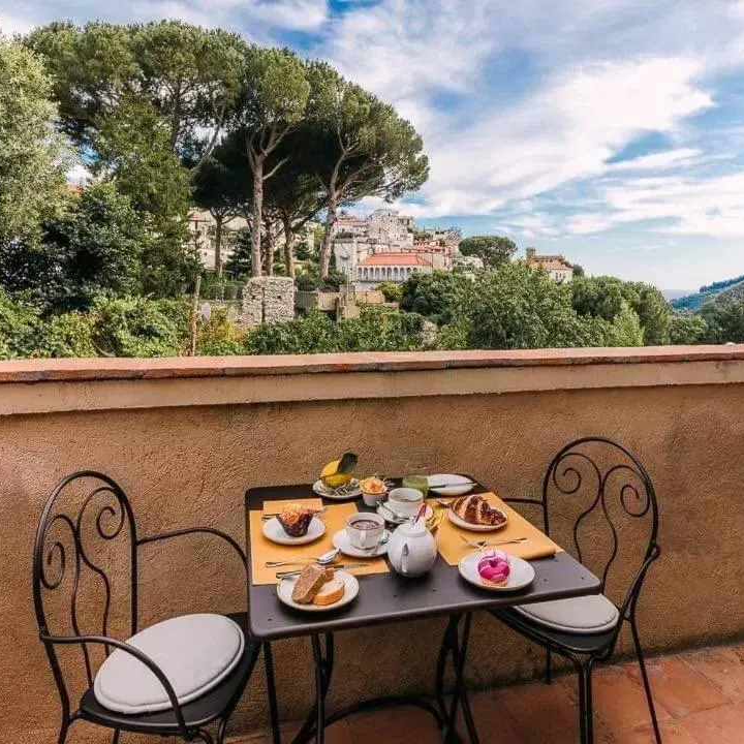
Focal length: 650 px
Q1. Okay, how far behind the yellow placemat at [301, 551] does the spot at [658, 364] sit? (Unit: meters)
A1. 0.74 metres

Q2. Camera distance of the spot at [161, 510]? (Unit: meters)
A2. 2.04 metres

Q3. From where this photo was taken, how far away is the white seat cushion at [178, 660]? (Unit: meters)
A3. 1.65 metres

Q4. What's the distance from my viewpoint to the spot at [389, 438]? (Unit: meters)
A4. 2.22 metres

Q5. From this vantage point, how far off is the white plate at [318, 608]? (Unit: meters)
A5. 1.39 metres

